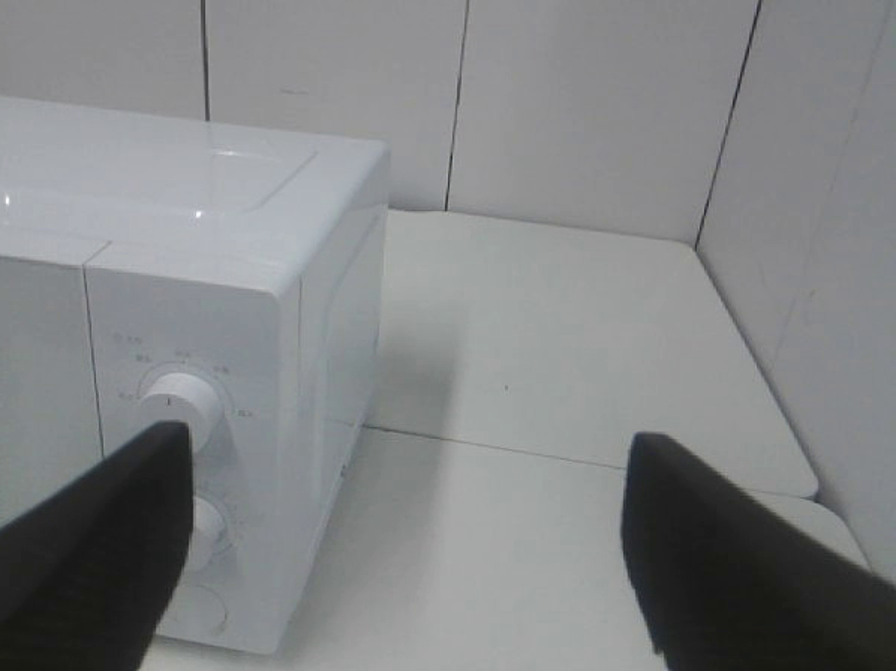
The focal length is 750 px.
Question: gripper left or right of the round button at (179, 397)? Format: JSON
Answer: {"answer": "right"}

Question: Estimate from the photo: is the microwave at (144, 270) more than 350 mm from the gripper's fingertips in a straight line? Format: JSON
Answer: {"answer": false}

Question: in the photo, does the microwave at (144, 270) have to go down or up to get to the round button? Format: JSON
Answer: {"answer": "down"}

